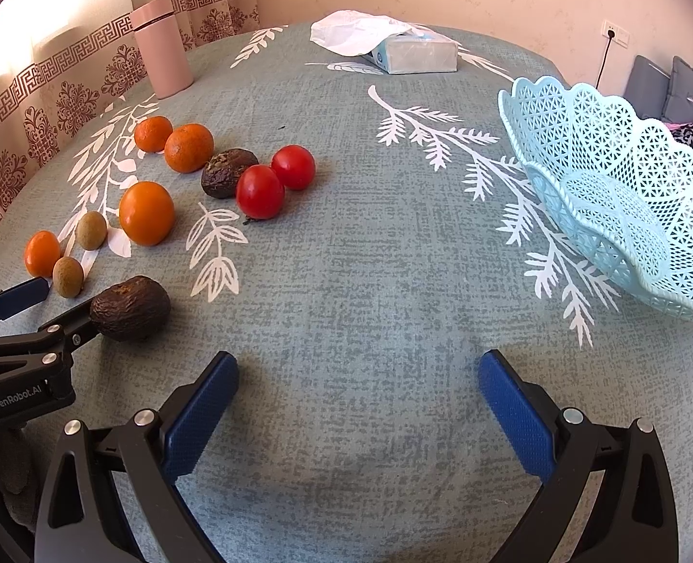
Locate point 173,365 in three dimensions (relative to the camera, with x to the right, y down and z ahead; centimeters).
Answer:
(-7.9, 3.9, 11.6)

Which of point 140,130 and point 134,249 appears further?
point 140,130

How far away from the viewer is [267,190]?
0.144m

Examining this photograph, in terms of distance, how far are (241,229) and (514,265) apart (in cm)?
14.8

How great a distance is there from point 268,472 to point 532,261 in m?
0.155

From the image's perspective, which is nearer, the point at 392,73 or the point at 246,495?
the point at 246,495

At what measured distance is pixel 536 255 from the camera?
0.443 ft

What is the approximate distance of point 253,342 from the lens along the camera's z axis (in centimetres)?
12.2

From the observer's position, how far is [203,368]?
0.116m

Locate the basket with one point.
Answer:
[624,197]

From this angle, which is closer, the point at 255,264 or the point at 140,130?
the point at 255,264

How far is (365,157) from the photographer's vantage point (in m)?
0.185

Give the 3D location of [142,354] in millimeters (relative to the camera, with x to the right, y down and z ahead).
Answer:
(-101, 37, 118)

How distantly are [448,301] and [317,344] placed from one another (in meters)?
0.059

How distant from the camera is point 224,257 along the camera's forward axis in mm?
148

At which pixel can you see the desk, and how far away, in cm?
(359,293), 13.1 cm

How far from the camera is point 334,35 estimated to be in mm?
263

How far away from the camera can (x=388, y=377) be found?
11.0cm

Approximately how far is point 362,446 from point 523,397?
0.189 feet
